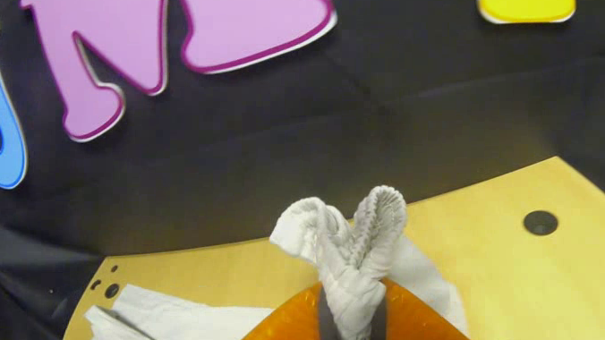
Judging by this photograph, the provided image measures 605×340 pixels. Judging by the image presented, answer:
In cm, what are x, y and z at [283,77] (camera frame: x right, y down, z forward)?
(-2.2, -10.8, 28.4)

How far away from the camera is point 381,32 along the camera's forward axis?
248 millimetres

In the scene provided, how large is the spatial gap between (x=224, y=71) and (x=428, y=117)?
0.25m

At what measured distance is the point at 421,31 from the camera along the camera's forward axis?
24.5 cm

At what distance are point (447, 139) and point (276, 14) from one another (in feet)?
0.92

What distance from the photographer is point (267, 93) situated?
298 millimetres

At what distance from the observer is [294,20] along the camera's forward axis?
23.7 cm

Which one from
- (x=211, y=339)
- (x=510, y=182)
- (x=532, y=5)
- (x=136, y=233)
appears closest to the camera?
(x=532, y=5)

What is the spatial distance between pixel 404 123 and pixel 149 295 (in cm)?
58.6

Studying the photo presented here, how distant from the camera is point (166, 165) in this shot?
371 millimetres

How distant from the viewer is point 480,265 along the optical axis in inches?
12.14

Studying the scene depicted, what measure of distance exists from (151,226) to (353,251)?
46.6 centimetres

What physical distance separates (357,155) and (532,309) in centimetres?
31.8

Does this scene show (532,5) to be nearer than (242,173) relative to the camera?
Yes

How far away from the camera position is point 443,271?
0.33 meters

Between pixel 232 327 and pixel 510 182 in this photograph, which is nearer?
pixel 232 327

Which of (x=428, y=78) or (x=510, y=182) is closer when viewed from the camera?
(x=428, y=78)

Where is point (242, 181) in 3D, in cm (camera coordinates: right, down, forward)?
(-8.5, 1.8, 39.8)

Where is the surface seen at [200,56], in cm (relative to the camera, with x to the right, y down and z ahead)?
(-10.7, -12.7, 25.8)

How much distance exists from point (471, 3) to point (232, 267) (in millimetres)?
569

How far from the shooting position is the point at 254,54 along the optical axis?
261mm

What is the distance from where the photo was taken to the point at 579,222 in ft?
0.86

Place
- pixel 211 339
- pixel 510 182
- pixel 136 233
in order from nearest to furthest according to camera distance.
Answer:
pixel 211 339
pixel 510 182
pixel 136 233
